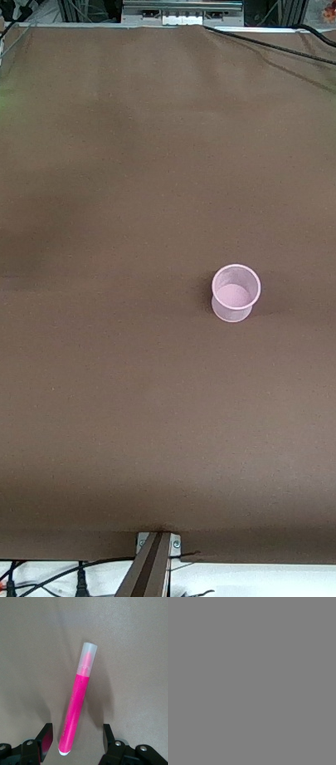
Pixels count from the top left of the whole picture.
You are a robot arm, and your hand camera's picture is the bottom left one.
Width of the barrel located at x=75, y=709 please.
1.5 cm
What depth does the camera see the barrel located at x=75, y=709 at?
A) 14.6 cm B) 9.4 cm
A)
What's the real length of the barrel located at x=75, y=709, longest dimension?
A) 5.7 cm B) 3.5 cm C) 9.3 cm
C)
